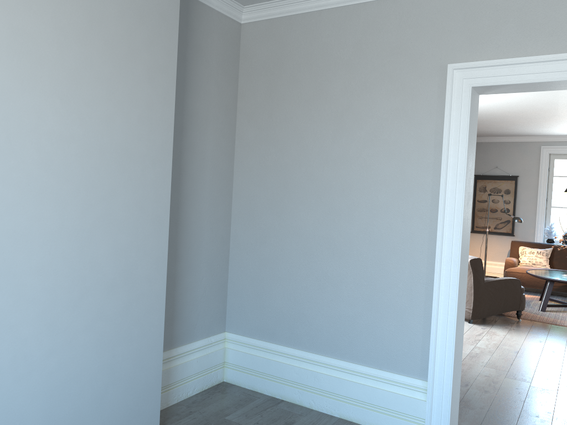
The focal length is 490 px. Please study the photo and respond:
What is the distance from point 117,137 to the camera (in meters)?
2.41

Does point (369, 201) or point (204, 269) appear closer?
point (369, 201)

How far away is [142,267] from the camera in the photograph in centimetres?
260

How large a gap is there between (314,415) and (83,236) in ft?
6.10

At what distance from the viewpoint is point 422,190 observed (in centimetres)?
291

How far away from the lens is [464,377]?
13.1 feet

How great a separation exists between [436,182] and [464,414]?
1623mm

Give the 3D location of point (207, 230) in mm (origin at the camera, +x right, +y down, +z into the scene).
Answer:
(-535, 149, 3448)

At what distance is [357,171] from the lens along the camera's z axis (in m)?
3.13

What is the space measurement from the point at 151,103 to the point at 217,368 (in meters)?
1.99

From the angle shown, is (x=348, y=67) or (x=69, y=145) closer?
(x=69, y=145)

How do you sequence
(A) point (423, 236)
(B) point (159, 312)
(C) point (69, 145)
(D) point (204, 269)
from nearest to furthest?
1. (C) point (69, 145)
2. (B) point (159, 312)
3. (A) point (423, 236)
4. (D) point (204, 269)

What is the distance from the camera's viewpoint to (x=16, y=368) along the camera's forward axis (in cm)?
205

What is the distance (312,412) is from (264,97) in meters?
2.17

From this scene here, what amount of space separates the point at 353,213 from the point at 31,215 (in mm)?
1857

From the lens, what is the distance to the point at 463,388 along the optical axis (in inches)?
148

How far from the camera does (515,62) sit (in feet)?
8.57

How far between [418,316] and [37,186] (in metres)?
2.16

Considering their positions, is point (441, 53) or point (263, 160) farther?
point (263, 160)

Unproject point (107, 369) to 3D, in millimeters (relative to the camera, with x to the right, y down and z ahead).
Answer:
(-877, 799, 2451)

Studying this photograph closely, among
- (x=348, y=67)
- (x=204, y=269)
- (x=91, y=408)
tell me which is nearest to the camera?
(x=91, y=408)

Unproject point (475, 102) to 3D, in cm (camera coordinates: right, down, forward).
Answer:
(113, -63, 287)

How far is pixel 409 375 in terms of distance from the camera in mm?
2948
